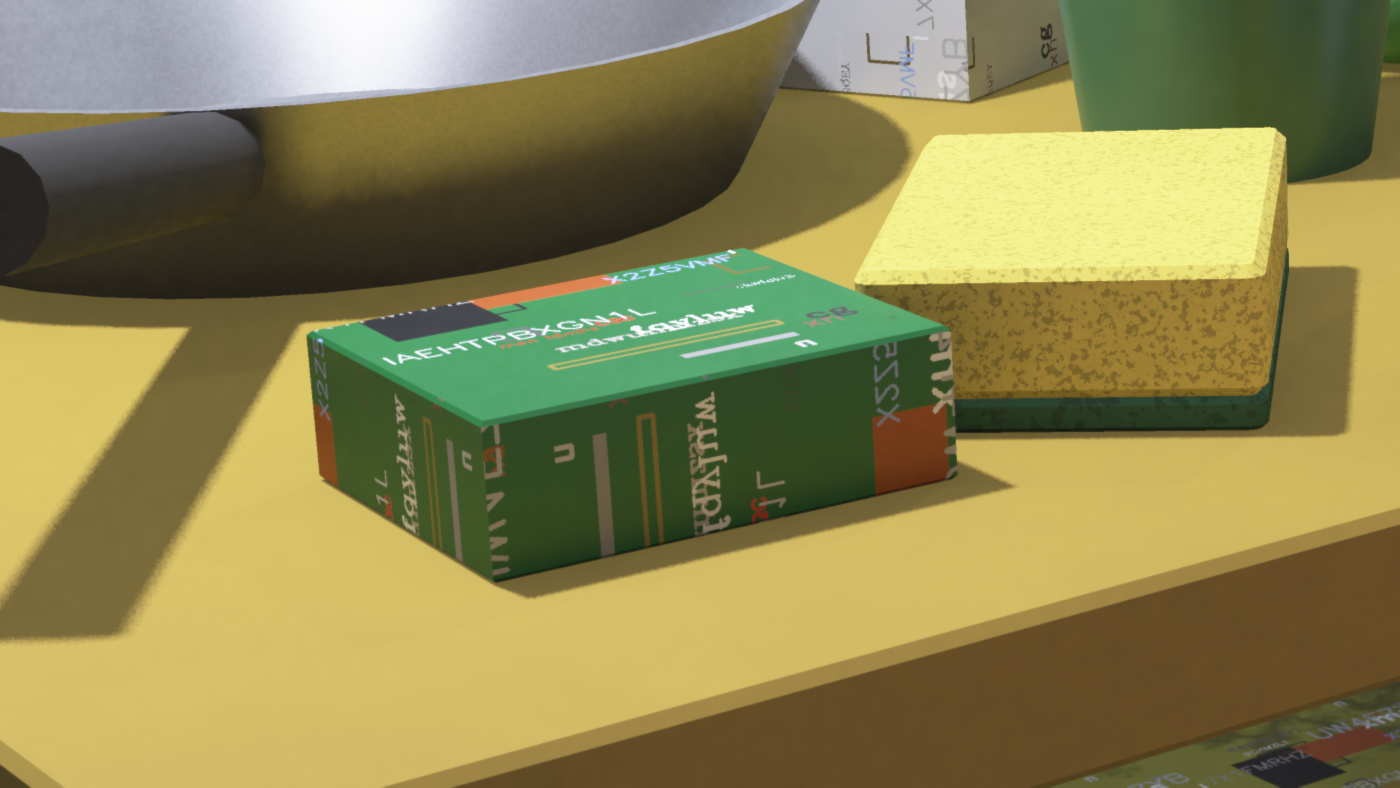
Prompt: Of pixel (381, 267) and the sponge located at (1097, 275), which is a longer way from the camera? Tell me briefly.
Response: Pixel (381, 267) is deeper.

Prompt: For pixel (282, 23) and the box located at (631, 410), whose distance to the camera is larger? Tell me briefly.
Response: Pixel (282, 23) is the more distant one.

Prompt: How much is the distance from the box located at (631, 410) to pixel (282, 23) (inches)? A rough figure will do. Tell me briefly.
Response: Roughly 15 inches.

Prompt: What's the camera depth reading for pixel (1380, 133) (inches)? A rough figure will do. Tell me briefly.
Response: It's 36 inches away.

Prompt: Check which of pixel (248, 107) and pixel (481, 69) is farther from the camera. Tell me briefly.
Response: Probably pixel (481, 69).

